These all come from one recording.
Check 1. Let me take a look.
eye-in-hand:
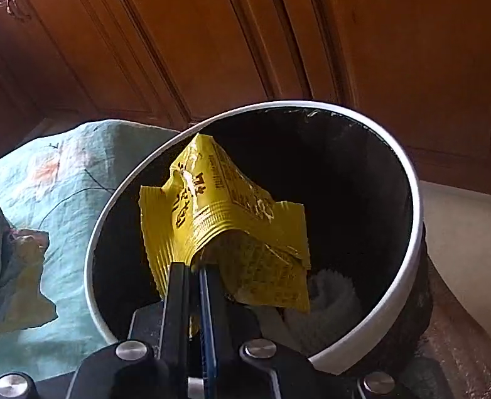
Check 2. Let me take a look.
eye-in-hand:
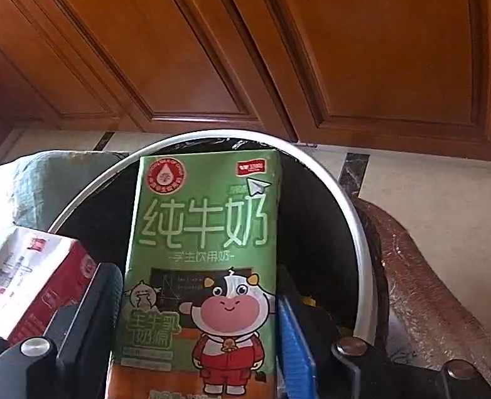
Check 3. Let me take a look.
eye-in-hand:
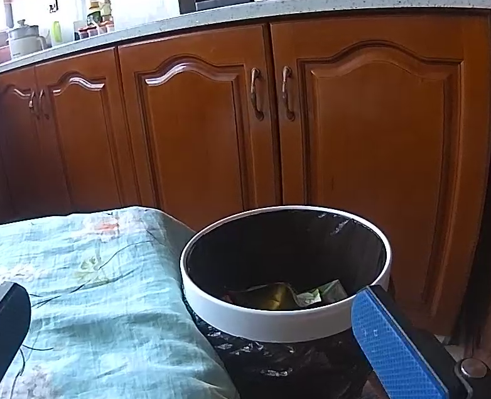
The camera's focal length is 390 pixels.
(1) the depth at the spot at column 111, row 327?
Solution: 11.4 in.
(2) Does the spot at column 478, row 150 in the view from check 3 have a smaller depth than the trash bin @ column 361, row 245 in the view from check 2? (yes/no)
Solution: No.
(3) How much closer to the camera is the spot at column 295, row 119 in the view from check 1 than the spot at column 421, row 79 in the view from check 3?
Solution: 14.9 in.
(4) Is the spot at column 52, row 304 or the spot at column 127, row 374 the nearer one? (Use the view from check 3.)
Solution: The spot at column 127, row 374.
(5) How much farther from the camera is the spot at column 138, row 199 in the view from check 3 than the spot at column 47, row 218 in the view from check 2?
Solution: 33.4 in.
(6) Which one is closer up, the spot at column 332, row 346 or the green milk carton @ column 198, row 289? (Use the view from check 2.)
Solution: The spot at column 332, row 346.
